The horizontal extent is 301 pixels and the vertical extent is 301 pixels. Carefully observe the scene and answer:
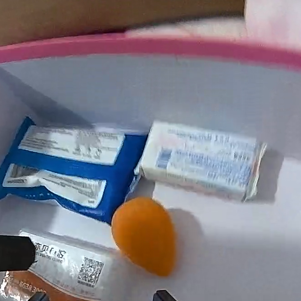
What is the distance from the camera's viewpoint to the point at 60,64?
9.15 inches

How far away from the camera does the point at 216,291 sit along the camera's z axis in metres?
0.21

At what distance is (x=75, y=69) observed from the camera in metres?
0.23

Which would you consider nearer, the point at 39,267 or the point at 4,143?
the point at 39,267

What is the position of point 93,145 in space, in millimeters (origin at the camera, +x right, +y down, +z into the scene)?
(-46, -4, 273)

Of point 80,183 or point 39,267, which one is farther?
point 80,183

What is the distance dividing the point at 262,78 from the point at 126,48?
0.262ft

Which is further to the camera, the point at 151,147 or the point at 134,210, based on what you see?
the point at 151,147

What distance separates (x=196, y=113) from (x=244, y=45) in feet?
0.25

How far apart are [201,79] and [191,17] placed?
16.1 cm

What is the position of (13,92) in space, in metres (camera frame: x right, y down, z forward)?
(-0.118, -0.055, 0.281)

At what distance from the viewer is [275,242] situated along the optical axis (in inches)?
8.40

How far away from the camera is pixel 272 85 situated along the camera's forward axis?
0.588 feet

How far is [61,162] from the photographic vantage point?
27.0cm

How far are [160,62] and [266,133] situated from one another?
0.278ft

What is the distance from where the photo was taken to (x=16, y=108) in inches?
11.50

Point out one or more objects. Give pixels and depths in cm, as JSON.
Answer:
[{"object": "orange sponge", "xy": [145, 237], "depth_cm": 21.0}, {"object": "sachet", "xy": [72, 280], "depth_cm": 20.4}]

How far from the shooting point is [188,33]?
32.0 centimetres
